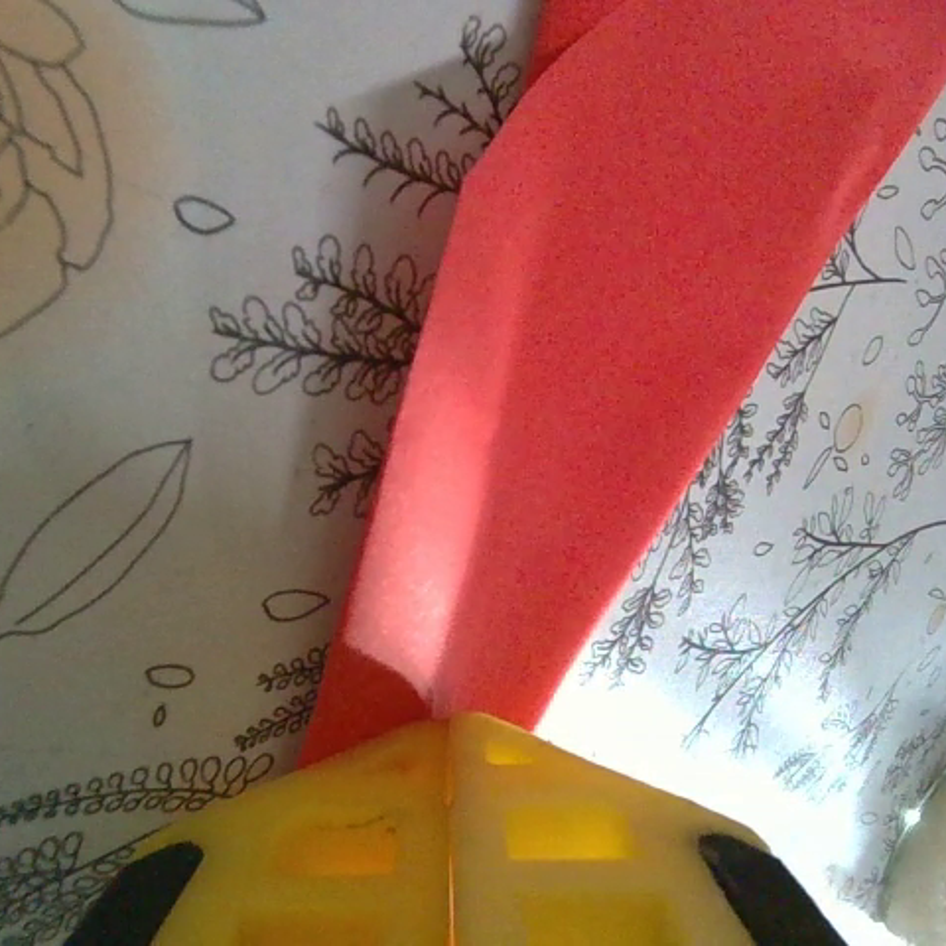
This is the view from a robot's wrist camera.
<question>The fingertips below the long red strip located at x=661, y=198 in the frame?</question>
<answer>Yes.</answer>
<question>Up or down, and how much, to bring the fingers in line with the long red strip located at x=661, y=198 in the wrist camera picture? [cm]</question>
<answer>Should be 6.3 centimetres up.</answer>
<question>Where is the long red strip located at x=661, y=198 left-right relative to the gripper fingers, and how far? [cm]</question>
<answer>Approximately 2.3 centimetres to the right.</answer>
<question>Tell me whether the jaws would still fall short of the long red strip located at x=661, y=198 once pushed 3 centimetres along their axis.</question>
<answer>no</answer>
